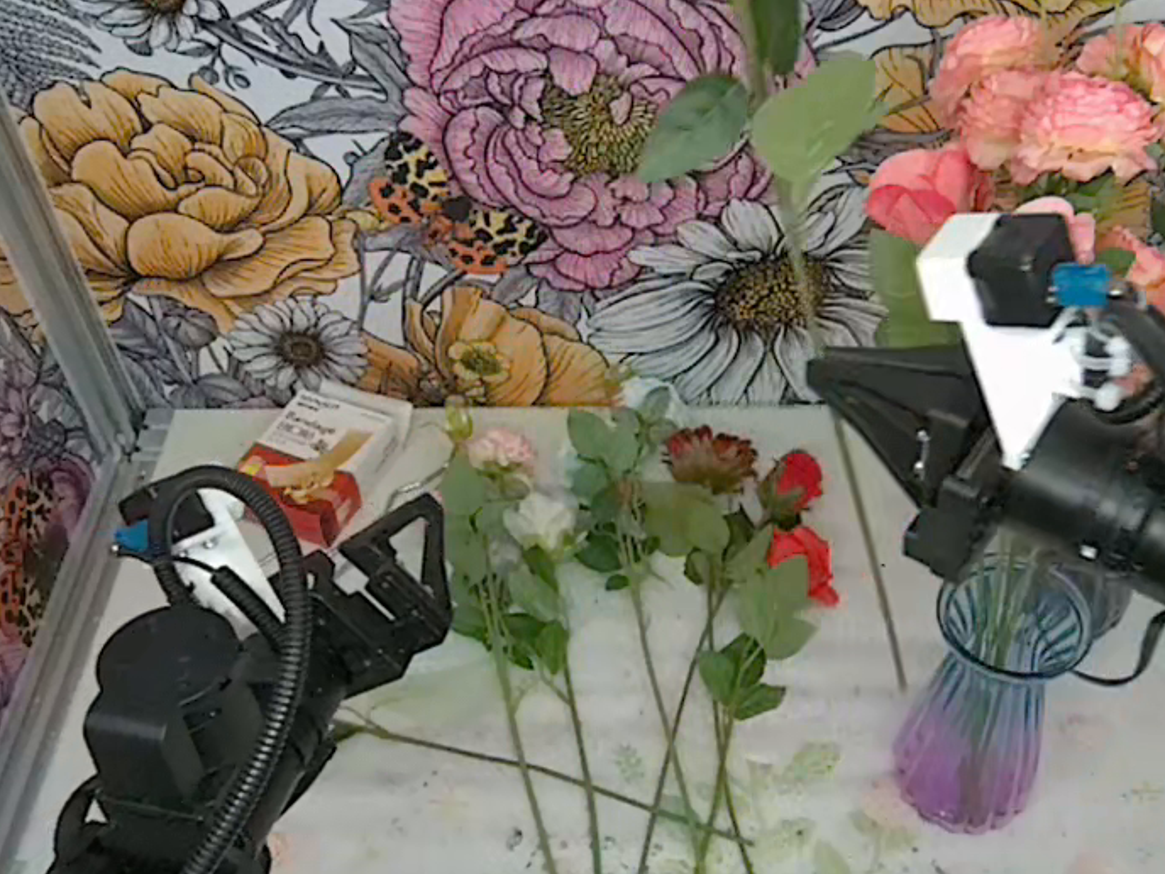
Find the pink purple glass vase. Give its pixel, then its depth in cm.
(969, 746), 87.0 cm
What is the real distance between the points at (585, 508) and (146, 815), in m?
0.615
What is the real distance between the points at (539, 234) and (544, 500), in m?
0.235
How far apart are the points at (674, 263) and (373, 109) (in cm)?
28.6
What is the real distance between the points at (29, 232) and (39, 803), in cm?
46.9
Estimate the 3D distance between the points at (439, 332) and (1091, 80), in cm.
68.5
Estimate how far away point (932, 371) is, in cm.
52.7
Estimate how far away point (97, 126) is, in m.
1.042
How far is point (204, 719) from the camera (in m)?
0.527
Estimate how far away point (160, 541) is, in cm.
59.2
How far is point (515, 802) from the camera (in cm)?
97.4
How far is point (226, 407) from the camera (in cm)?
127.2
